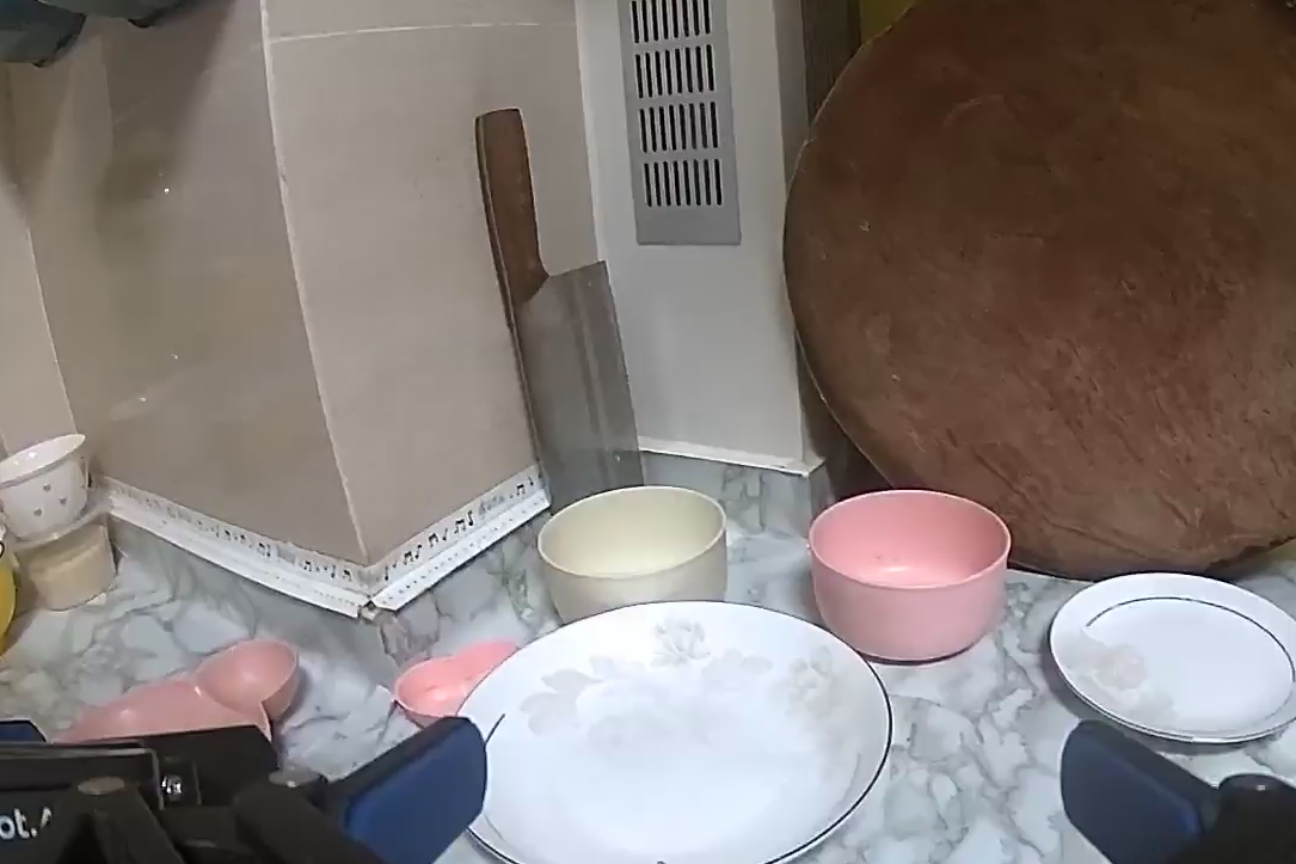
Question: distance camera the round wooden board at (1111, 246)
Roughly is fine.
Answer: Its depth is about 0.44 m.

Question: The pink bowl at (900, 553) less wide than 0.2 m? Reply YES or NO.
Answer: YES

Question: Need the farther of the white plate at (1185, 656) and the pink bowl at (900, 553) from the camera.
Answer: the pink bowl

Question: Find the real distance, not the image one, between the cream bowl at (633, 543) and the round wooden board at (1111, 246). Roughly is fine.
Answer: I'd say 0.34 m.

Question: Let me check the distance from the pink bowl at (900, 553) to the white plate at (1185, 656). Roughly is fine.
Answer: approx 0.19 m

